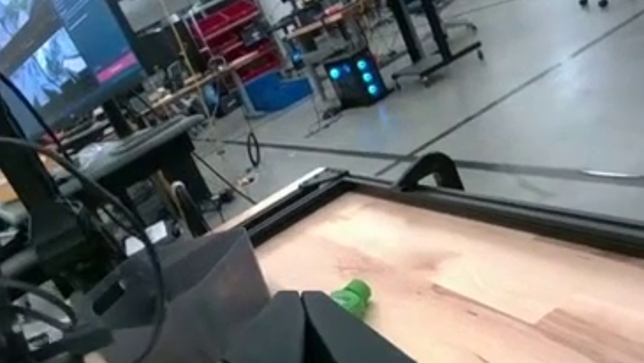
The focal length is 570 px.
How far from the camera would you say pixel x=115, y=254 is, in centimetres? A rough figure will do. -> Close to 71 centimetres.
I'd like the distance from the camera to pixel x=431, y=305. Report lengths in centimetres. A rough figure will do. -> 49 centimetres.
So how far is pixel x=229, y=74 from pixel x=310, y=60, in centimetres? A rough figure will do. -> Around 77 centimetres.
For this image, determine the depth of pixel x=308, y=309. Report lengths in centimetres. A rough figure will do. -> I'd say 9 centimetres.
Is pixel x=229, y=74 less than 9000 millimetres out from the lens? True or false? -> True.
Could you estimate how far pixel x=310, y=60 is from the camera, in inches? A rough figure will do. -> It's about 207 inches away.
